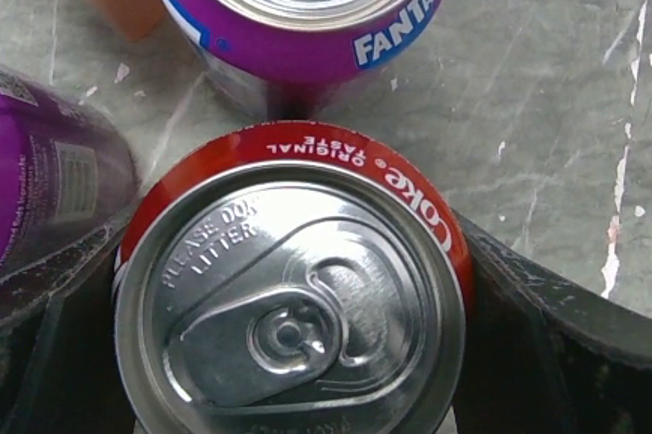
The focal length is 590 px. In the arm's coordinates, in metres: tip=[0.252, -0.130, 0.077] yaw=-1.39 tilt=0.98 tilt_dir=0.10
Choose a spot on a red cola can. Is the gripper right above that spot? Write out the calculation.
Red cola can: at (295, 284)
Where the gripper would land: (309, 220)
Offset right in the image ≈ -0.008 m
Offset up in the image ≈ -0.009 m
Image right, in the arm's axes = (cos(yaw), sin(yaw)) = (cos(-1.39), sin(-1.39)) = (0.180, -0.984)
Image up, in the arm's axes = (-sin(yaw), cos(yaw)) = (0.984, 0.180)
Move = offset right · image right + offset up · image up = -0.008 · (0.180, -0.984) + (-0.009) · (0.984, 0.180) = (-0.010, 0.006) m
Goal = tip + move = (0.252, -0.130) + (-0.010, 0.006) = (0.242, -0.124) m
Distance to move = √((-0.010)² + 0.006²) = 0.012 m
Lined up (within 0.02 m)? 0.012 < 0.02, so yes
